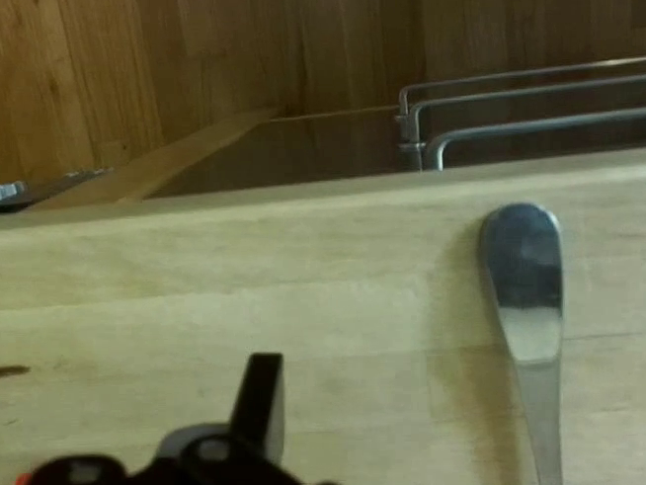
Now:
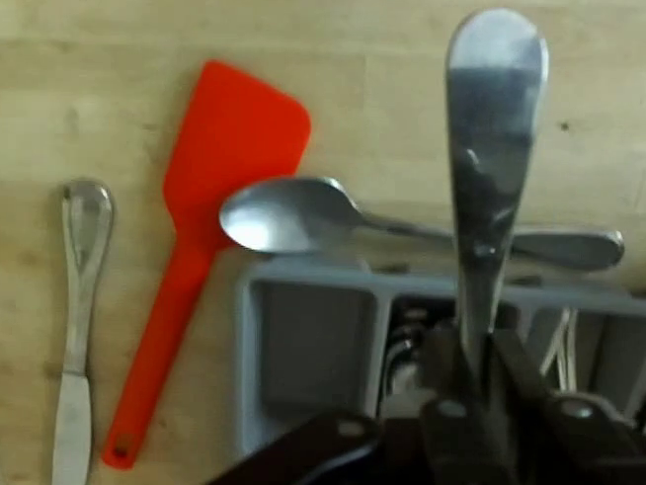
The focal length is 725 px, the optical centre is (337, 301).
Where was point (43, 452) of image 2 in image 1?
out of view
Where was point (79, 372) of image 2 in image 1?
out of view
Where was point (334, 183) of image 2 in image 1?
out of view
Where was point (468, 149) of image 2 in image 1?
moved
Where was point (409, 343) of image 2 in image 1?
out of view
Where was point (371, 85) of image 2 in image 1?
hidden
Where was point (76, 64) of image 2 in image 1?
out of view
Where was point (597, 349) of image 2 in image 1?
out of view
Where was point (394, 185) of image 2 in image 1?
out of view
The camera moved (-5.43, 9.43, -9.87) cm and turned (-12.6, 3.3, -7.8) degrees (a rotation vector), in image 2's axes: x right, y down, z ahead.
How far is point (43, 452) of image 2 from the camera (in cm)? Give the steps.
Same point in image 1: out of view, so can't triangulate
Depth by eye ≈ 45.4 cm
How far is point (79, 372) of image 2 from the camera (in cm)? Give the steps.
Same point in image 1: out of view, so can't triangulate
Depth by eye ≈ 41.0 cm
